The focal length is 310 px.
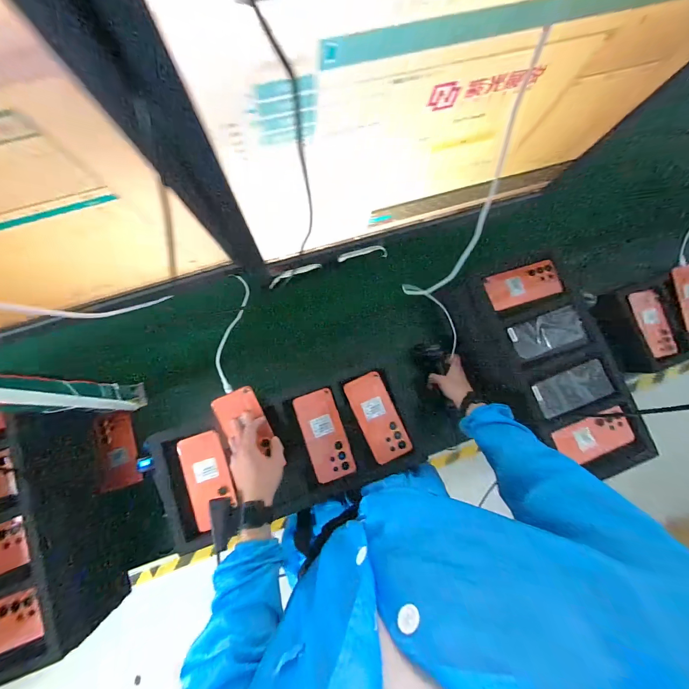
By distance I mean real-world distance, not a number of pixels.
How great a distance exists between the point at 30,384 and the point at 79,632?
44.1 centimetres

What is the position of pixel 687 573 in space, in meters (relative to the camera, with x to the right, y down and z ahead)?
(0.277, 0.185, 0.253)

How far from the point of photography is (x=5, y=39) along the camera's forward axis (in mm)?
98

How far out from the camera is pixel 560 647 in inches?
11.85

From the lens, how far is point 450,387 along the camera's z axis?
0.704 meters

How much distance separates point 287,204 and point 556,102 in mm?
218

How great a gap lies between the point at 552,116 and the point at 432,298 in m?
0.513

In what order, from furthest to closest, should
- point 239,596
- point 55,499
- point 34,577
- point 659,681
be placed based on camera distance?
point 55,499
point 34,577
point 239,596
point 659,681

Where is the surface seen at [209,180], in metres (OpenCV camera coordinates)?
(-0.083, -0.101, 0.193)

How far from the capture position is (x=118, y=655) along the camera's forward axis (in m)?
1.247

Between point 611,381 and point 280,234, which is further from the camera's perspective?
point 611,381

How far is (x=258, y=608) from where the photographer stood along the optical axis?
0.386 m

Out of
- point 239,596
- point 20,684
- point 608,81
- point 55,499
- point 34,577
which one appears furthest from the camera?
point 20,684

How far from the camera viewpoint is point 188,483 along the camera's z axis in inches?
23.13

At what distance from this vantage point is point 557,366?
66.6 cm

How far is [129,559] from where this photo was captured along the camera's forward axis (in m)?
0.676

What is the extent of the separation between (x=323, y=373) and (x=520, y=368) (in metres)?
0.409

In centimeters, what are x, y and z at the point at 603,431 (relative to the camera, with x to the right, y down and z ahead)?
(51.4, 17.4, 62.1)

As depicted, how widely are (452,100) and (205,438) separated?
63.3 cm

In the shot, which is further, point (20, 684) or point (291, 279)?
point (20, 684)

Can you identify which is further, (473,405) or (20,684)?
(20,684)

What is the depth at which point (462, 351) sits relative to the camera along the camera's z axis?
0.730m

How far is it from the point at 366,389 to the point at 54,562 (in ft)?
2.091
